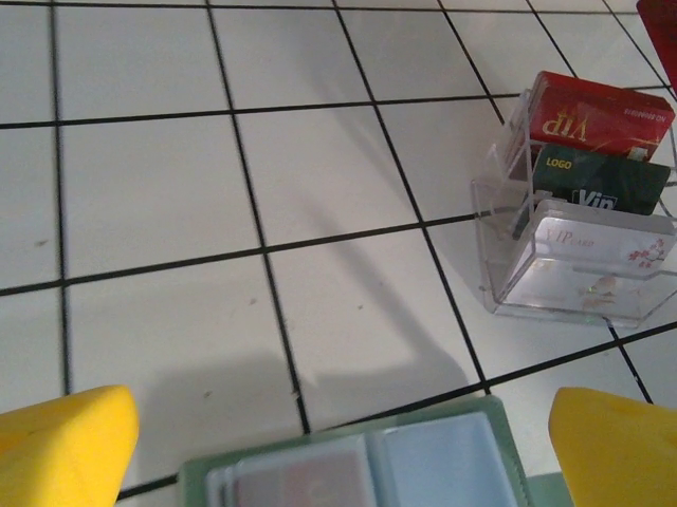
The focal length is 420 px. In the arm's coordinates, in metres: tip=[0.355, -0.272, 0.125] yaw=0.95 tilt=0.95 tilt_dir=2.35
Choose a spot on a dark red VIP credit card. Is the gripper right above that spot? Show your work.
Dark red VIP credit card: at (661, 18)
Where the gripper would land: (281, 438)
Error right in the picture ≈ 0.148 m
Error up in the picture ≈ 0.172 m
Picture right, in the arm's axes = (cos(yaw), sin(yaw)) = (cos(0.95), sin(0.95)) = (0.582, 0.813)
Picture up, in the arm's axes = (-sin(yaw), cos(yaw)) = (-0.813, 0.582)
Move = error right · picture right + error up · picture up = 0.148 · (0.582, 0.813) + 0.172 · (-0.813, 0.582) = (-0.054, 0.220) m
New position = tip + move = (0.355, -0.272) + (-0.054, 0.220) = (0.301, -0.052) m
Distance to move = √((-0.054)² + 0.220²) = 0.227 m
Lined up (within 0.02 m)? 0.227 ≥ 0.02, so no
